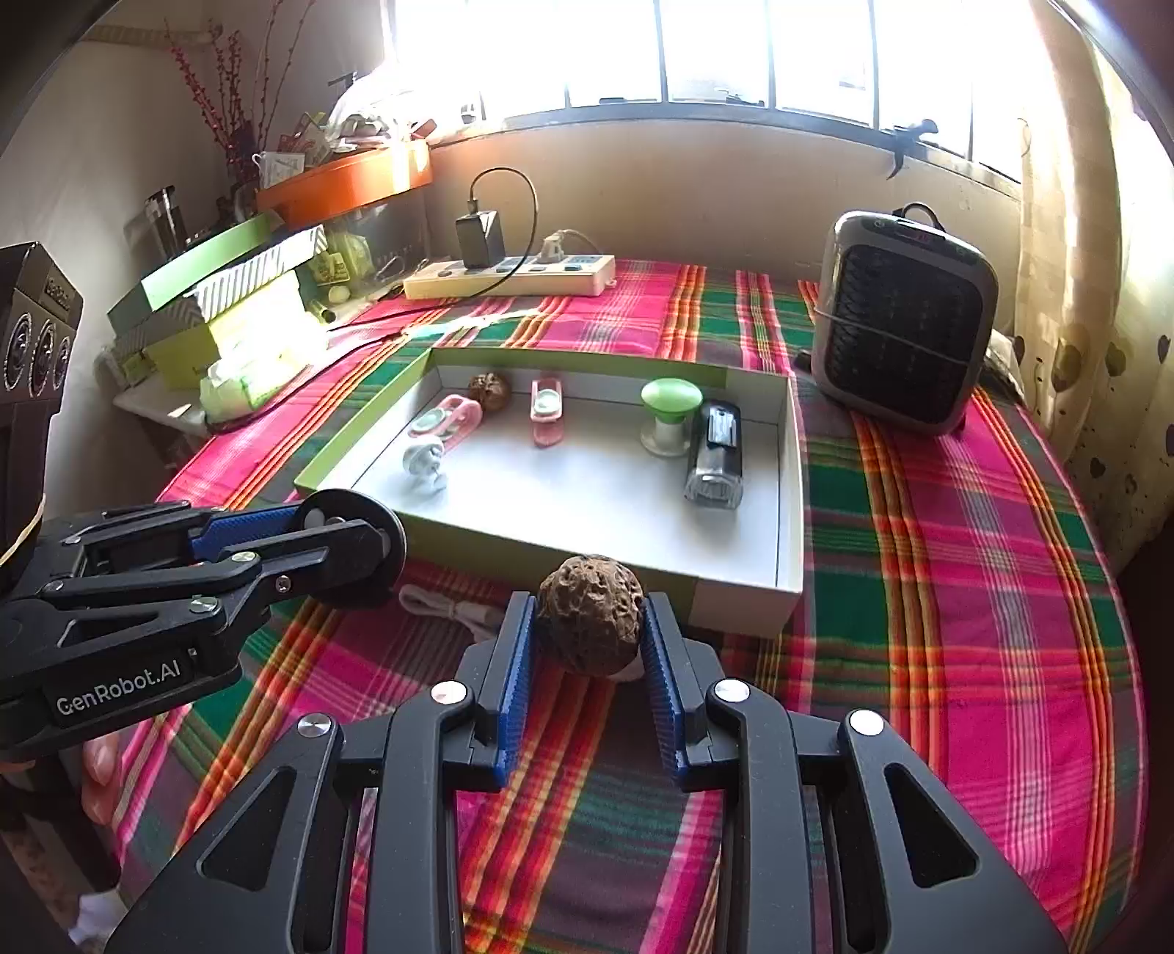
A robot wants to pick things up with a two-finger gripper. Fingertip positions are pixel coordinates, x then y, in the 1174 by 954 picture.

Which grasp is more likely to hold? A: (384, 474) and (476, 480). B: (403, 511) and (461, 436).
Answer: A

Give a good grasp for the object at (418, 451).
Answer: [[378, 502], [481, 444]]

